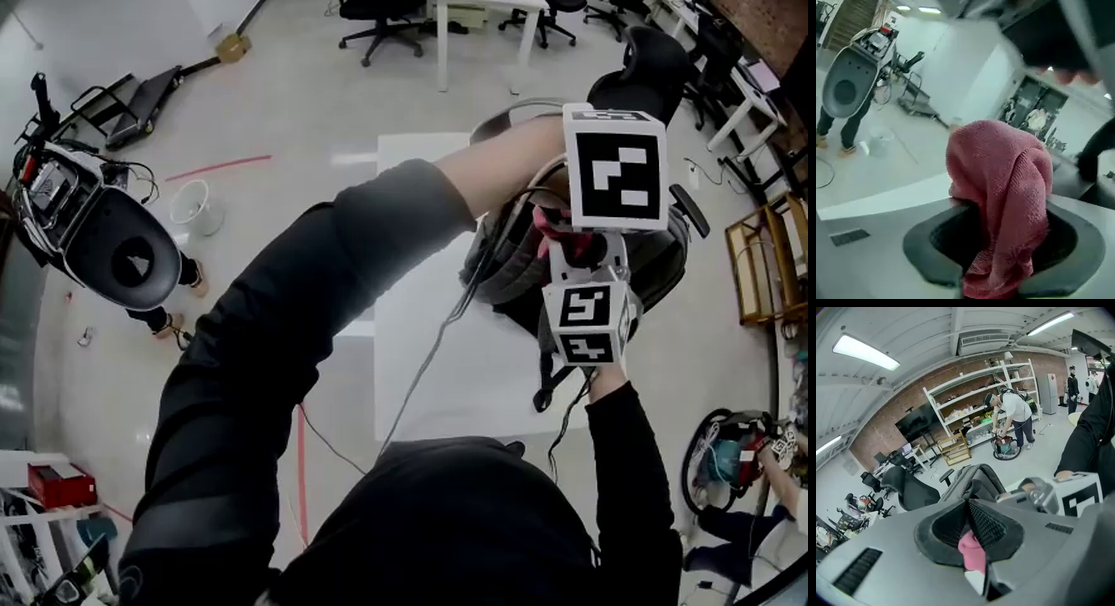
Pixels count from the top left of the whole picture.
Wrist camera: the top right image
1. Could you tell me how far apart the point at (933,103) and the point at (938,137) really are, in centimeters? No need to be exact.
Just about 130 centimeters.
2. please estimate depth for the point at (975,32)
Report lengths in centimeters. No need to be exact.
290 centimeters, roughly.
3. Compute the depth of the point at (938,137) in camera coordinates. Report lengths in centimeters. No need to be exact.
Roughly 294 centimeters from the viewpoint.
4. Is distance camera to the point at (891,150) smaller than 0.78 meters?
No
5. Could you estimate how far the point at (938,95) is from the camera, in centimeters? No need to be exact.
363 centimeters or so.
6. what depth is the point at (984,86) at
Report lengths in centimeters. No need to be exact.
Somewhere near 345 centimeters.
